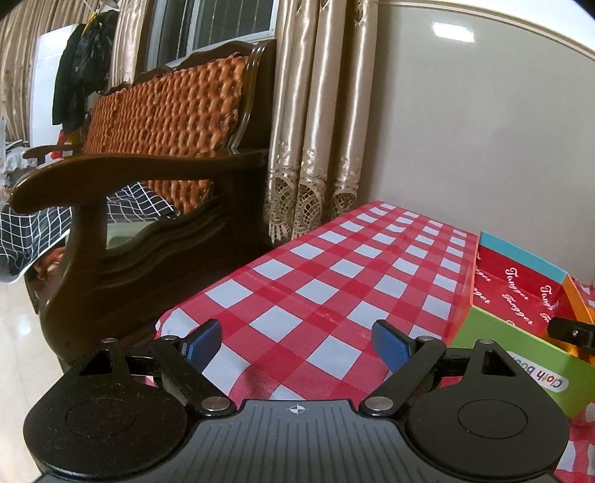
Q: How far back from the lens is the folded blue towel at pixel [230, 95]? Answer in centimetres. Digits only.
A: No folded blue towel in this image.
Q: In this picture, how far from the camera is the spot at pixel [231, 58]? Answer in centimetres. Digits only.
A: 62.5
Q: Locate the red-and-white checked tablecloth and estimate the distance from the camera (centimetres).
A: [316, 293], 26.6 centimeters
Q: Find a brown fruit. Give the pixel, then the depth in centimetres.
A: No brown fruit visible.
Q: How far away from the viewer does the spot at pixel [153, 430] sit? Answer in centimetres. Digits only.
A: 4.6
